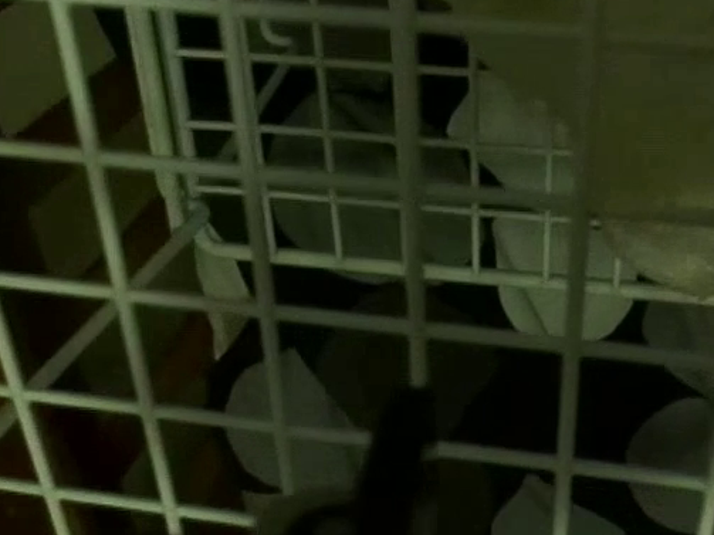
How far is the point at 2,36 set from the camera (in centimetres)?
56.0

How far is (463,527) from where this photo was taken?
2.225 feet

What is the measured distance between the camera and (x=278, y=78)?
555 mm

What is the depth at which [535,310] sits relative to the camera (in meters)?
0.588

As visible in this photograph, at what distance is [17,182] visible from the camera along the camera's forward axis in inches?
22.44

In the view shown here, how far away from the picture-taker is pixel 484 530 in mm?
675

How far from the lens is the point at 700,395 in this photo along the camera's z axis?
1.926 feet

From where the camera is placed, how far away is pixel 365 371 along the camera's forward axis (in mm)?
647
